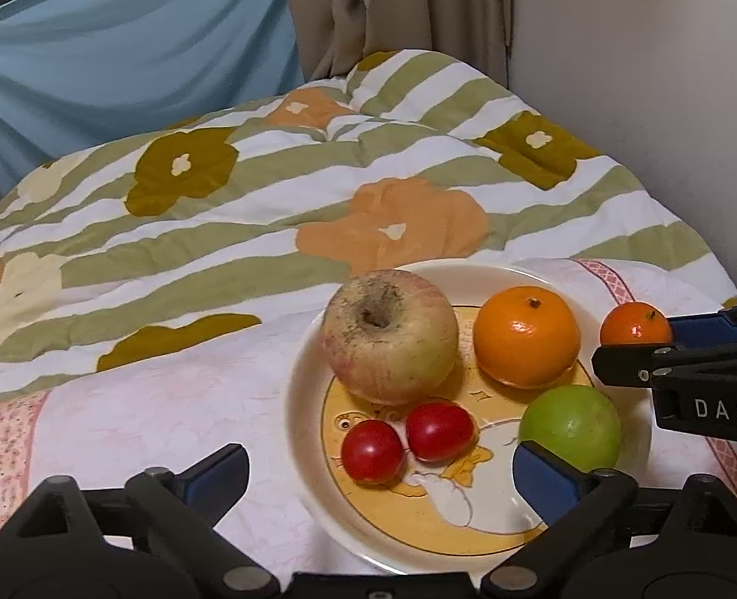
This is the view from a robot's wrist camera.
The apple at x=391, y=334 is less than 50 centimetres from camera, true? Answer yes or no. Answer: yes
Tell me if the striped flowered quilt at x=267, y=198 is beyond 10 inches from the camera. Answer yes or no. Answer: yes
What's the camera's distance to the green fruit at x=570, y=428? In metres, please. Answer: 0.185 metres
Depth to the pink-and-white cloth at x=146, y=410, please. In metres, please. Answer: 0.273 metres
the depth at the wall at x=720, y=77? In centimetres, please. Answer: 56.9 centimetres
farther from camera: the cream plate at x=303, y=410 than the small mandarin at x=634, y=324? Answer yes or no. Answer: yes
